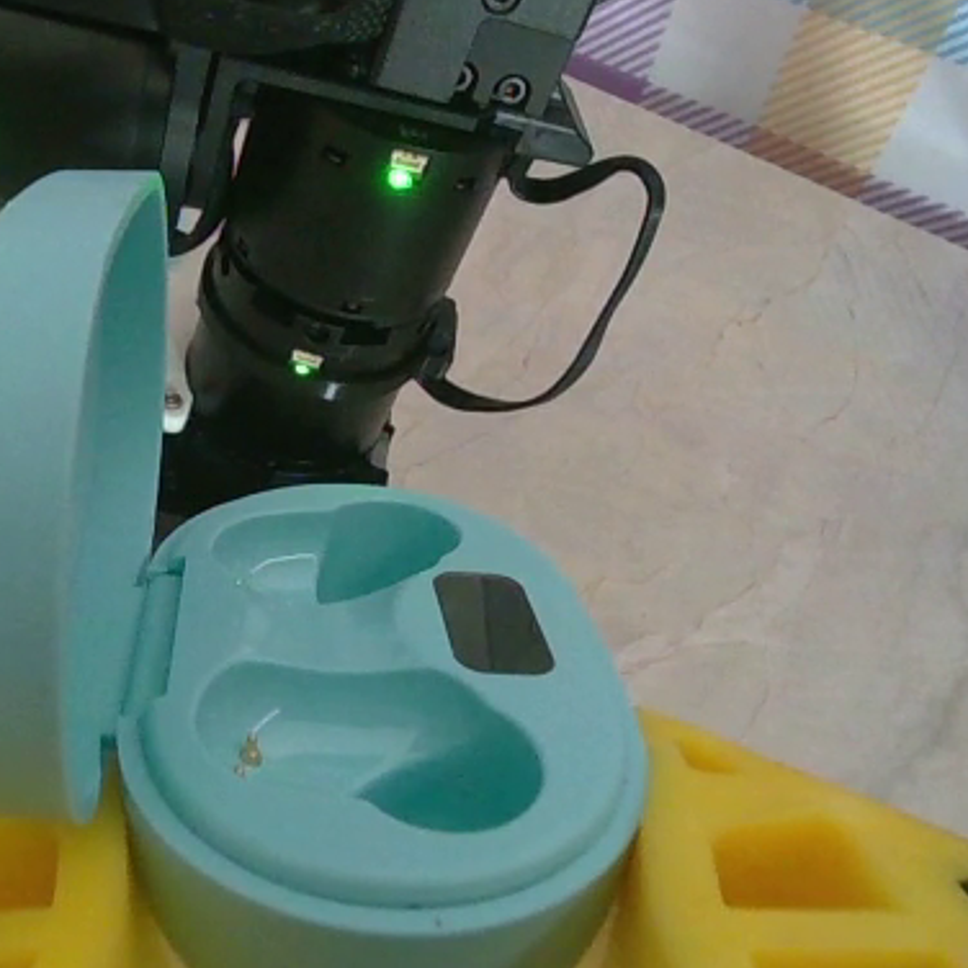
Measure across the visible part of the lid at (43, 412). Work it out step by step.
Actual size ≈ 4.1 cm
Opposite edges: (5, 812), (66, 174)
Size in pixels = √((66 - 5)² + (812 - 174)²) = 641 px
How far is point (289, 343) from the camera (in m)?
0.234
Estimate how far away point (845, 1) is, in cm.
66.7
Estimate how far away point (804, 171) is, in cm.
73.5
